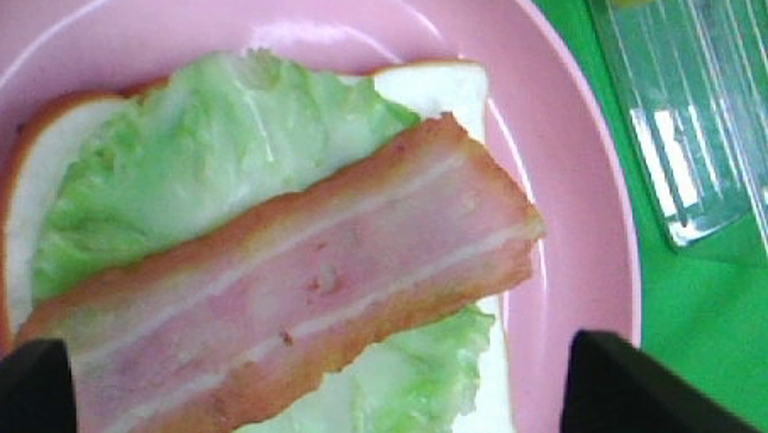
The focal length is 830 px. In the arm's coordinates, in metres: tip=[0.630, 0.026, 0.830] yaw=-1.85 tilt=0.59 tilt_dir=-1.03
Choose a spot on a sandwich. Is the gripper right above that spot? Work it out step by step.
Sandwich: pixel (265, 247)
Where the gripper would land: (179, 334)
Gap right in the picture ~ 0.021 m
Gap up in the picture ~ 0.018 m
Picture right, in the arm's axes = (cos(yaw), sin(yaw)) = (cos(-1.85), sin(-1.85)) = (-0.276, -0.961)
Picture up, in the arm's axes = (-sin(yaw), cos(yaw)) = (0.961, -0.276)
Move = gap right * picture right + gap up * picture up = 0.021 * (-0.276, -0.961) + 0.018 * (0.961, -0.276) = (0.012, -0.025) m
New position = tip + move = (0.630, 0.026) + (0.012, -0.025) = (0.642, 0.001) m
Length of the move = sqrt(0.012**2 + (-0.025)**2) = 0.028 m
Lined up (within 0.02 m)? 0.028 >= 0.02, so no
